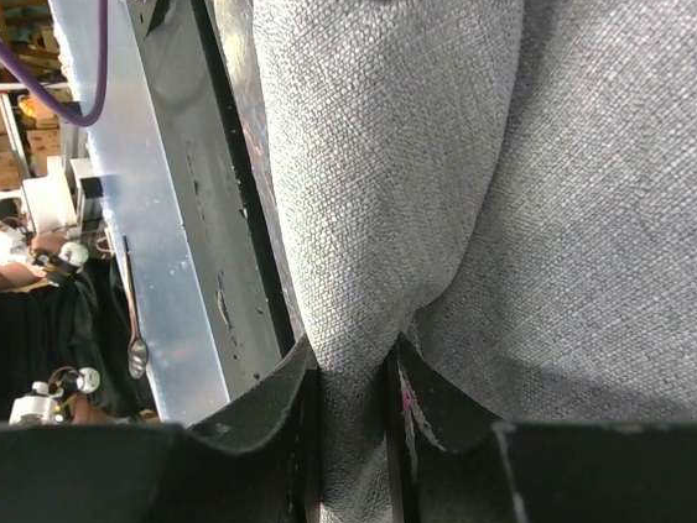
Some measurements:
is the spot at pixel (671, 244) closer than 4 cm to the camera No
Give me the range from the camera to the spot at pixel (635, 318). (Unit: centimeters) 9.4
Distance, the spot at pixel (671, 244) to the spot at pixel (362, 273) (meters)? 0.059
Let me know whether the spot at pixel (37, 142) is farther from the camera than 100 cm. Yes
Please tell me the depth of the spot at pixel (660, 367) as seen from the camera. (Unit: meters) 0.092
